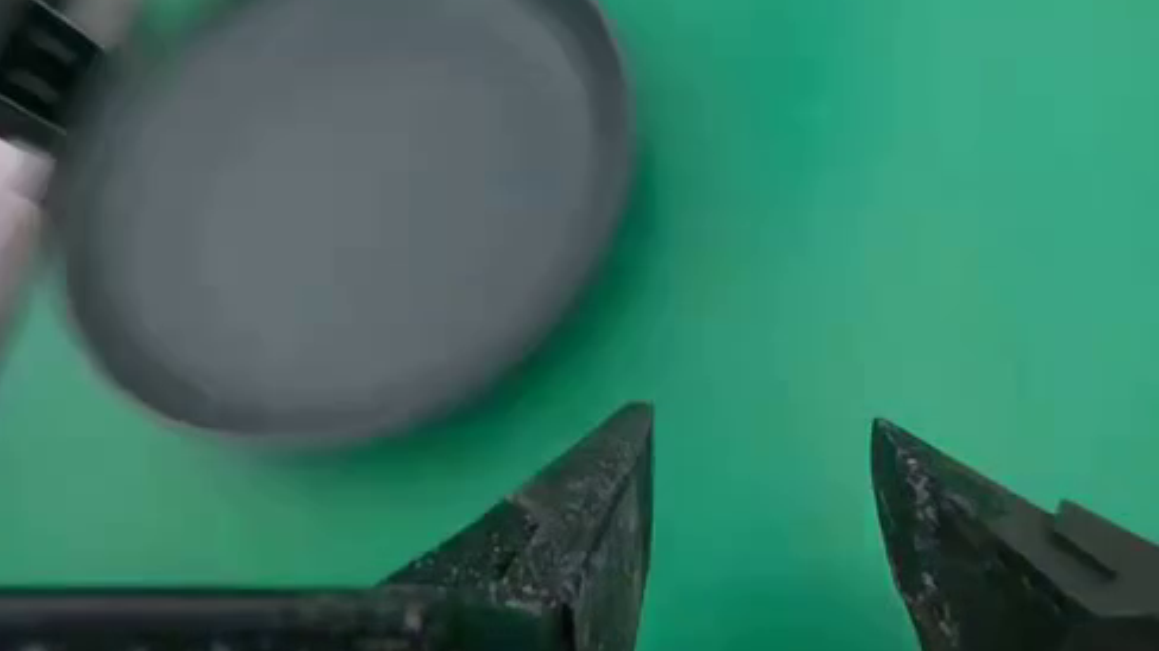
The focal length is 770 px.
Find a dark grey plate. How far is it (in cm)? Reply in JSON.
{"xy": [345, 186], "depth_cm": 26.1}
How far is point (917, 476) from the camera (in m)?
0.088
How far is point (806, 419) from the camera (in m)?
0.213
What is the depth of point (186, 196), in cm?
26.6
